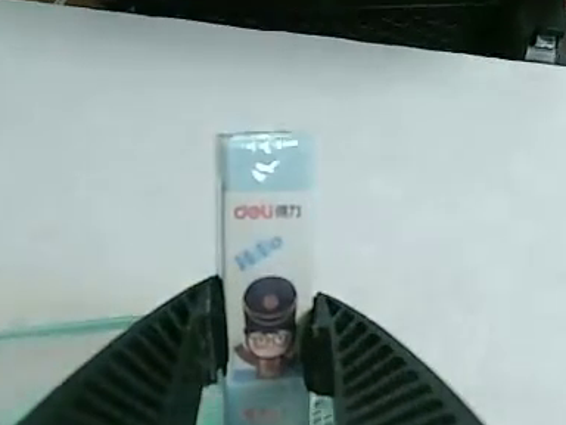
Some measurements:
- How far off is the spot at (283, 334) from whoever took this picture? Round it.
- 14 cm.
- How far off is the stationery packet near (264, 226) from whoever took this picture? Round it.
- 13 cm.
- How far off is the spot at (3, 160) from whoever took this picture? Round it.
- 39 cm.
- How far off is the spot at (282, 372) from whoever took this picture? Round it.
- 14 cm.
